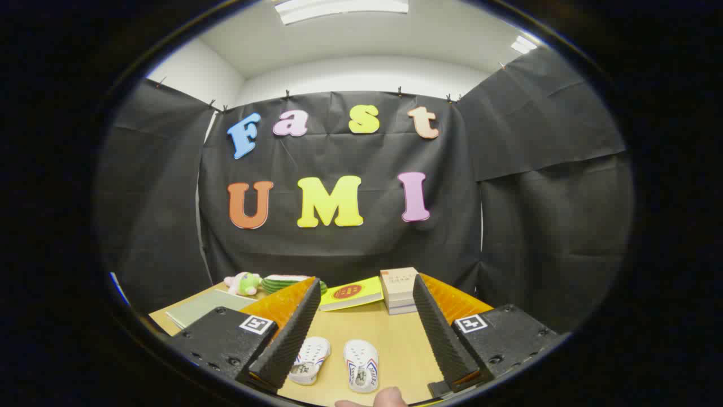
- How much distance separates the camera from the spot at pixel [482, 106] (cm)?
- Its depth is about 78.3cm.
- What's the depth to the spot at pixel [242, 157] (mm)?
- It's 913mm away.
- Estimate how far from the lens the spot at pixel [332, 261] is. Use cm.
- Maybe 92.0cm.
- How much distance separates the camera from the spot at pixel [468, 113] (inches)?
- Roughly 36.4in from the viewpoint.
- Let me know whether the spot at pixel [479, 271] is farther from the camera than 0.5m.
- yes
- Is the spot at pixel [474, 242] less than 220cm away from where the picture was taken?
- yes
